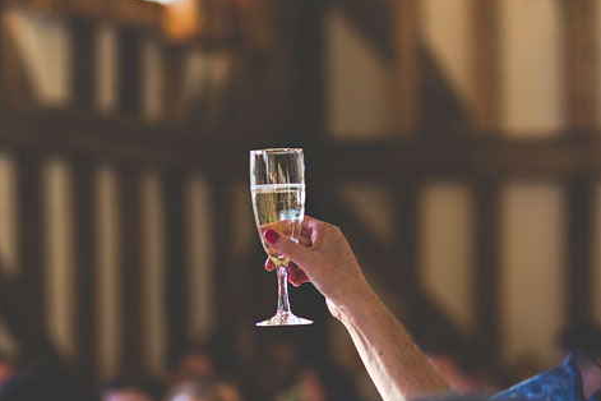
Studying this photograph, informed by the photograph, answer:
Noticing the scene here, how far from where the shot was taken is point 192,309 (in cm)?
1085

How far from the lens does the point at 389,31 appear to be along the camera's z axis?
461 inches

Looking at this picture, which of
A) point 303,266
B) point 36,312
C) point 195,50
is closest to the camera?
point 303,266

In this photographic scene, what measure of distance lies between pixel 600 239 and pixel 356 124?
1974mm

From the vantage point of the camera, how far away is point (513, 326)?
11.6 m

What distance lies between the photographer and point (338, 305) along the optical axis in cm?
221

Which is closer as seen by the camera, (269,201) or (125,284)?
(269,201)

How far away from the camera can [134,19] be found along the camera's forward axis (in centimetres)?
981

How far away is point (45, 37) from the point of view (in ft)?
31.2

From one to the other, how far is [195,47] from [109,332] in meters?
1.92

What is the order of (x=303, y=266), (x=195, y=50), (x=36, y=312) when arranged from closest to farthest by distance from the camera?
1. (x=303, y=266)
2. (x=36, y=312)
3. (x=195, y=50)

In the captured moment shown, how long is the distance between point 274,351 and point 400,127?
2.17 meters

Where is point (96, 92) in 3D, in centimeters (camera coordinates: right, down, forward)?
(-124, -65, 994)

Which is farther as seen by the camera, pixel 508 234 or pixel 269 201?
pixel 508 234

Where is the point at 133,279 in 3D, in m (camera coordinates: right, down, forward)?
(-1.05, 0.49, 10.21)

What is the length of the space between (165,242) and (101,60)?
1329 mm

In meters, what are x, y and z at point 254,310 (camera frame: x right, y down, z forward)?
(-0.32, 0.77, 11.37)

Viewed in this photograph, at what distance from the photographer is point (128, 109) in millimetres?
10234

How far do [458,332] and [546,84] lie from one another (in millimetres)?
1881

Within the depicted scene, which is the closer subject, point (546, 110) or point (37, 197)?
point (37, 197)

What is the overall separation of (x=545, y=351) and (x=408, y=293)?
1.06 meters

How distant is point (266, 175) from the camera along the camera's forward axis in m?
2.32

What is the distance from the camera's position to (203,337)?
1097 cm
